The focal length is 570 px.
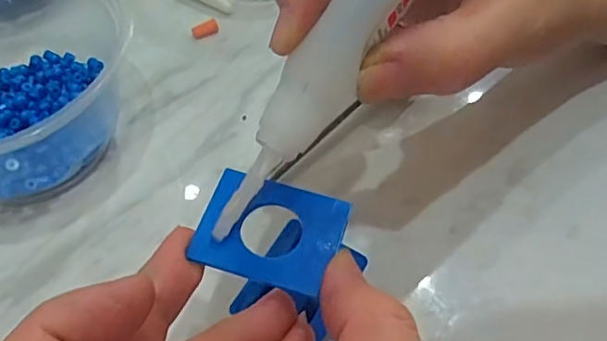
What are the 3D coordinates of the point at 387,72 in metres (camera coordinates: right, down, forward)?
(0.023, -0.027, 0.157)

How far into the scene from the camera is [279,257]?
0.530 feet

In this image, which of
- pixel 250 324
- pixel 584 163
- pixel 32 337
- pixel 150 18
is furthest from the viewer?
pixel 150 18

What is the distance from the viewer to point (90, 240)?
0.234m

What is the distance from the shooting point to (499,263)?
231 millimetres

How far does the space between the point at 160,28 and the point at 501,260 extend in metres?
0.208

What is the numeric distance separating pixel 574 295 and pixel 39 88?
0.248 m

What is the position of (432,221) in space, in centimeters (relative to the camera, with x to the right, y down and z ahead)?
(5.5, 2.2, 24.1)

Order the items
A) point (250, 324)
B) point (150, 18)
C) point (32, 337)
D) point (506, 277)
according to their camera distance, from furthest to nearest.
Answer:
point (150, 18) → point (506, 277) → point (250, 324) → point (32, 337)

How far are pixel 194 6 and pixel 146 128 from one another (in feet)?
0.284

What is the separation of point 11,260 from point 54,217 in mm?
24

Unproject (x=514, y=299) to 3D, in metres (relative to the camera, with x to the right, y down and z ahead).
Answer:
(0.083, 0.051, 0.222)

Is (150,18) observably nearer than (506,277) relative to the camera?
No

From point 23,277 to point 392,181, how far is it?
15.7 cm

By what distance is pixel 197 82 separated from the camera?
0.283 metres

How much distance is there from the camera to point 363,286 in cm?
14.7

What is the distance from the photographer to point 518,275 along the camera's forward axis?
0.228m

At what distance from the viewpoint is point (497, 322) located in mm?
217

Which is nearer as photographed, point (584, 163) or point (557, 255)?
point (557, 255)

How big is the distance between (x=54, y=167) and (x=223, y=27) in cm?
11.7

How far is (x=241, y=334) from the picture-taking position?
0.154 m

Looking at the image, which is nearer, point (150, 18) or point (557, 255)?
point (557, 255)

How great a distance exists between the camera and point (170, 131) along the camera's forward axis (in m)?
0.263
